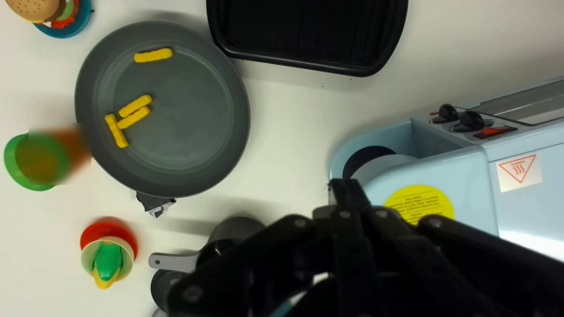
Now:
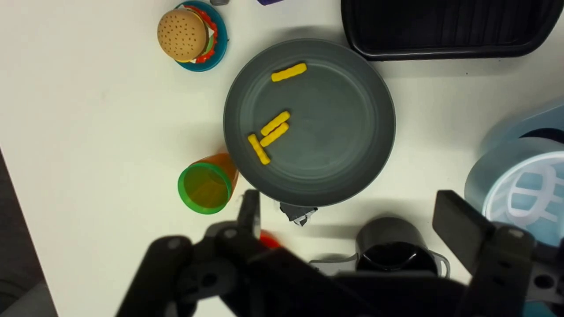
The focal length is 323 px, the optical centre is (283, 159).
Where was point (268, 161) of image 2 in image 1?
[125, 144]
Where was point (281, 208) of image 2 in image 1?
[137, 198]
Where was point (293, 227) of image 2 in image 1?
[148, 218]
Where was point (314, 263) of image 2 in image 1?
[156, 255]
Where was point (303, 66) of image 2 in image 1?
[168, 51]
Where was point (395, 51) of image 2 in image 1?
[256, 52]
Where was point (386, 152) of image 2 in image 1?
[241, 148]
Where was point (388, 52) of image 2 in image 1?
[249, 52]
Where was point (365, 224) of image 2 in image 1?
[221, 222]
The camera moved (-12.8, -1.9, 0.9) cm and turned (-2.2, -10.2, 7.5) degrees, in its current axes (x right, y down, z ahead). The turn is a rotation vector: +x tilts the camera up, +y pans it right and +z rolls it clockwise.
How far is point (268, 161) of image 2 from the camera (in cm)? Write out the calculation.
Match in image 1: (125, 144)
Lens distortion: small
With the camera's turn undone = (125, 144) rotated by (2.2, 10.2, -7.5) degrees = (190, 149)
Shift in x = 190 - 268 = -78 px
Pixels from centre = 190 - 283 = -93 px
Depth = (focal length * move right - pixels from centre * move ahead) / shift = (323 * (-12.8) - (-93) * 0.9) / (-78) = (-4134.4 - (-83.7)) / (-78) = -4050.7 / (-78) = 51.9 cm
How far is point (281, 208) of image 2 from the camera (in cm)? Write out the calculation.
Match in image 1: (137, 198)
Lens distortion: small
With the camera's turn undone = (137, 198) rotated by (2.2, 10.2, -7.5) degrees = (207, 197)
Shift in x = 207 - 281 = -74 px
Pixels from centre = 207 - 283 = -76 px
Depth = (focal length * move right - pixels from centre * move ahead) / shift = (323 * (-12.8) - (-76) * 0.9) / (-74) = (-4134.4 - (-68.4)) / (-74) = -4066 / (-74) = 54.9 cm
